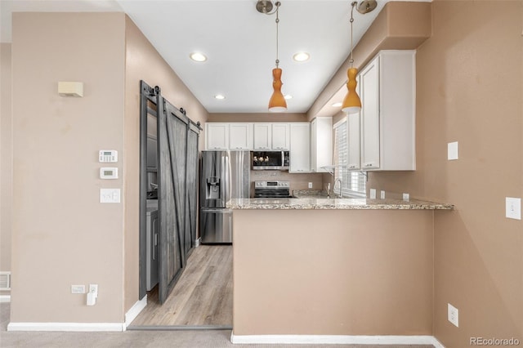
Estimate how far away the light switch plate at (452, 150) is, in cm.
156.2
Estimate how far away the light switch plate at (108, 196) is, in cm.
190.8
